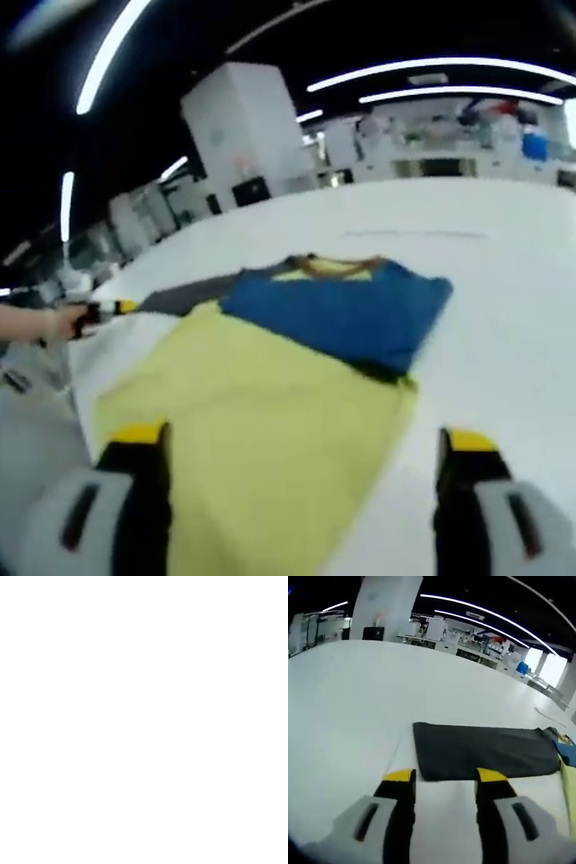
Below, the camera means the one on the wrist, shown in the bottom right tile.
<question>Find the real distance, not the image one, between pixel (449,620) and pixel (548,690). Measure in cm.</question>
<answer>about 541.1cm</answer>
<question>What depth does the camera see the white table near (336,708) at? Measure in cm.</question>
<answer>about 17.3cm</answer>
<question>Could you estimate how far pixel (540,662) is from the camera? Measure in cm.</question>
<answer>about 404.6cm</answer>
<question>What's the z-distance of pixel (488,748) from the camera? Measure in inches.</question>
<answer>about 6.9in</answer>
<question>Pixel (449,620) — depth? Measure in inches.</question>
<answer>about 186.9in</answer>
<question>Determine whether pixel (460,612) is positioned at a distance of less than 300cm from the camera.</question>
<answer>no</answer>
